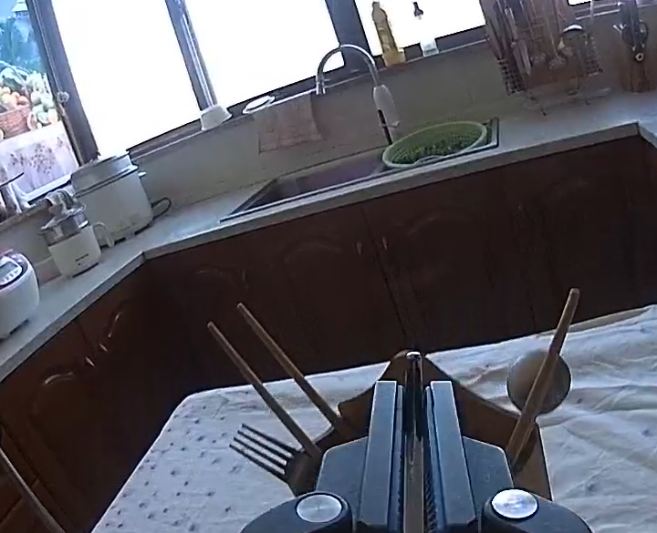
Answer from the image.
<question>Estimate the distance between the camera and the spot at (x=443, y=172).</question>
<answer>1.31 metres.</answer>
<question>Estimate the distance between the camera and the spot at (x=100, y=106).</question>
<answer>2.33 metres.</answer>
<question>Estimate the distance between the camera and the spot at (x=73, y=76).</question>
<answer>2.30 metres.</answer>
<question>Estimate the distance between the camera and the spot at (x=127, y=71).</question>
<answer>2.24 metres.</answer>
